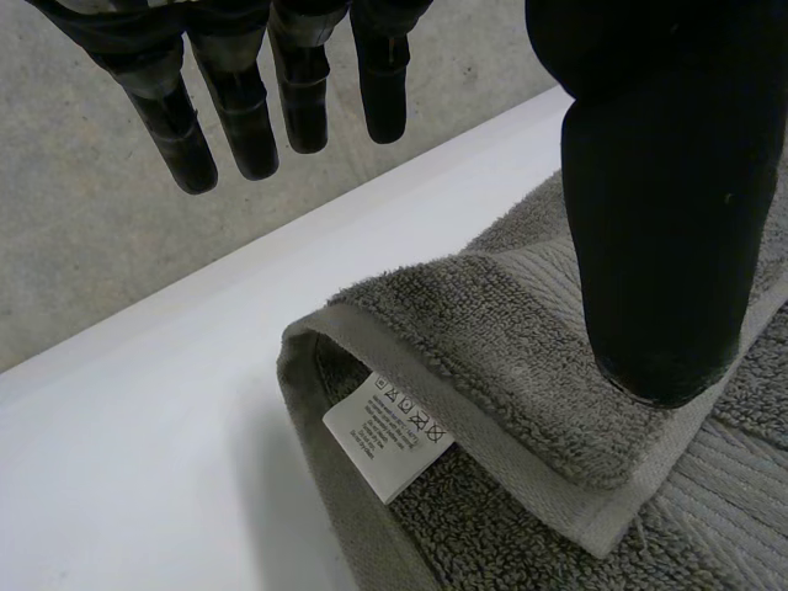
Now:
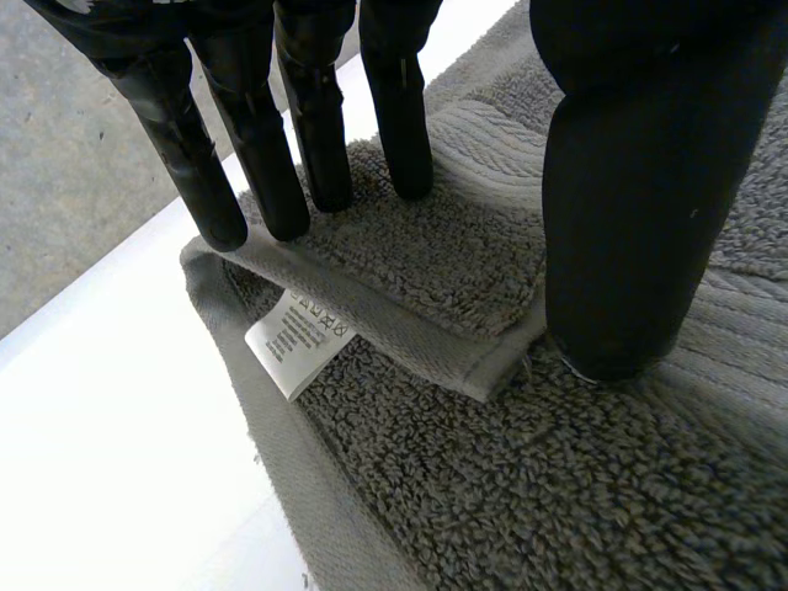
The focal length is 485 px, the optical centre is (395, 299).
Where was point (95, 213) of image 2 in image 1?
[162, 250]
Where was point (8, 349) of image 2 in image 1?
[50, 363]
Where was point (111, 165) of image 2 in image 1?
[188, 209]
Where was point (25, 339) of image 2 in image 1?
[69, 357]
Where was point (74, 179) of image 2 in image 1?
[152, 216]
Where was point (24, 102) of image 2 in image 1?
[129, 143]
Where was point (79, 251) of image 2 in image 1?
[138, 282]
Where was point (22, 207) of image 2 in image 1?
[100, 233]
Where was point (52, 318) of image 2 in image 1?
[100, 342]
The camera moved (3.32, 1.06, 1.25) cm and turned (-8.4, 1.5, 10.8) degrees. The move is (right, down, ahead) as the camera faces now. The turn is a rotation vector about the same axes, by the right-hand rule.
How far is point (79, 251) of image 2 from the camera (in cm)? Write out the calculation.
In image 1: (138, 282)
Lens distortion: small
With the camera's turn undone = (138, 282) rotated by (8.4, -1.5, -10.8) degrees = (114, 261)
Shift in x = 114 - 79 = 35 px
Pixels from centre = 114 - 395 = -281 px
Depth = (focal length * move right - pixels from centre * move ahead) / shift = (485 * 3.32 - (-281) * 1.25) / 35 = (1610.2 - (-351.25)) / 35 = 1961.45 / 35 = 56.0 cm
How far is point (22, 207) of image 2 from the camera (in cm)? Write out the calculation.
In image 1: (100, 233)
Lens distortion: small
With the camera's turn undone = (100, 233) rotated by (8.4, -1.5, -10.8) degrees = (61, 218)
Shift in x = 61 - 22 = 39 px
Pixels from centre = 61 - 395 = -334 px
Depth = (focal length * move right - pixels from centre * move ahead) / shift = (485 * 3.32 - (-334) * 1.25) / 39 = (1610.2 - (-417.5)) / 39 = 2027.7 / 39 = 52.0 cm
